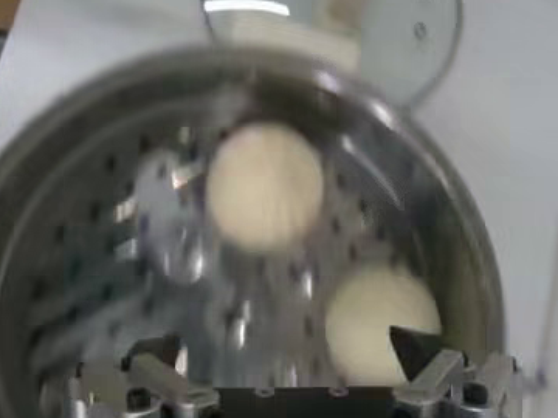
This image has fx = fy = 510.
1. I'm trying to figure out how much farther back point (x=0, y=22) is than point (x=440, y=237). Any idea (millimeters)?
884
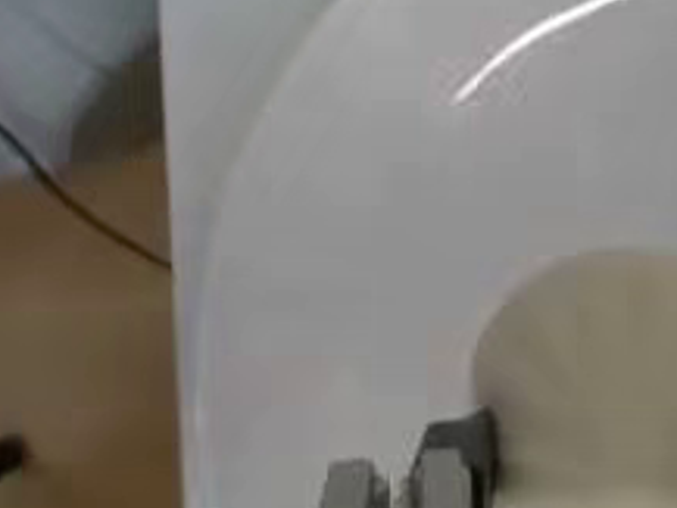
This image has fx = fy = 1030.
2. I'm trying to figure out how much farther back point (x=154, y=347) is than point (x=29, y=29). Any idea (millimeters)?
241
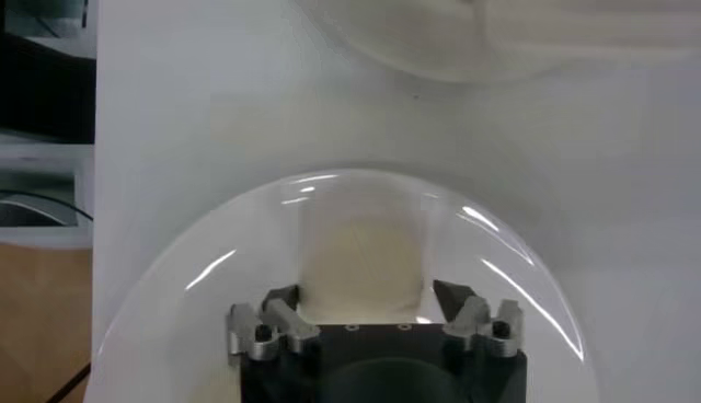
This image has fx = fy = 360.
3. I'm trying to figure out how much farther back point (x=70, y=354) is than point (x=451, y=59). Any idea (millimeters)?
685
